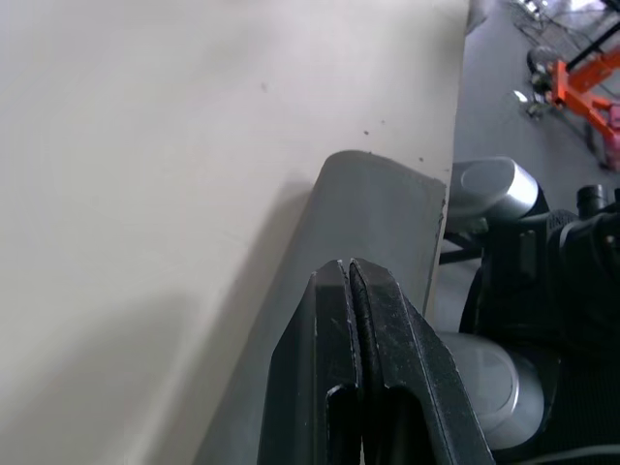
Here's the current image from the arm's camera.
Q1. Need to know the nearer one: point (584, 259) or point (449, 357). Reply in plain English.
A1. Point (449, 357) is closer to the camera.

Q2. Need to know the nearer one: point (355, 25) or point (178, 143). Reply in plain English.
A2. Point (178, 143) is closer to the camera.

Q3. Need to know the nearer one: point (160, 358) or point (285, 77). Reply in plain English.
A3. Point (160, 358) is closer to the camera.

Q4. What depth does the camera see point (558, 344) at? Reply in plain English.
A4. I'd say 31.5 centimeters.

Q5. What distance separates point (355, 25) from point (160, 358)? Reply in plain English.
A5. Estimated: 23.8 centimeters.

